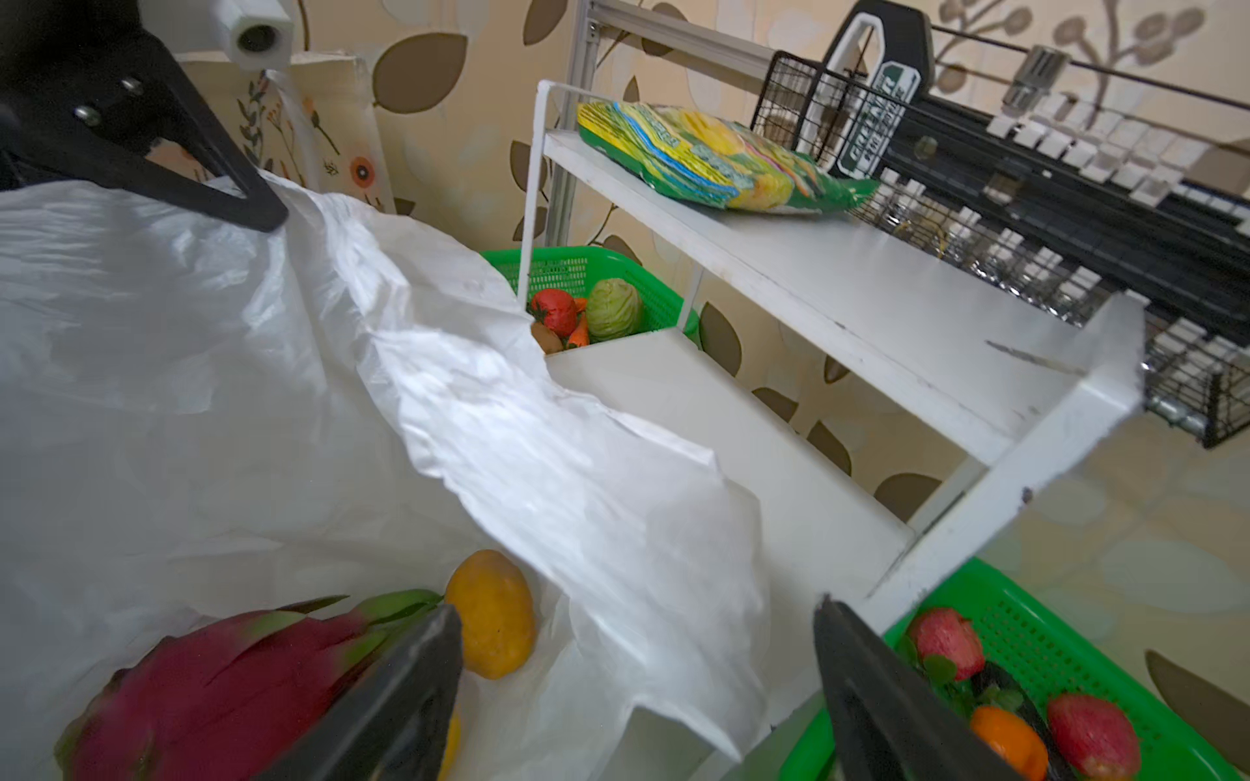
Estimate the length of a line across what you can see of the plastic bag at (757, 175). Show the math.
Actual size: about 18.3 cm
Opposite edges: (579, 124), (859, 204)
Size in pixels = sqrt((859 - 579)^2 + (204 - 124)^2) = 291 px
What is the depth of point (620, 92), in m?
0.72
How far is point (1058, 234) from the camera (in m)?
0.27
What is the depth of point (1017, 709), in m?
0.39
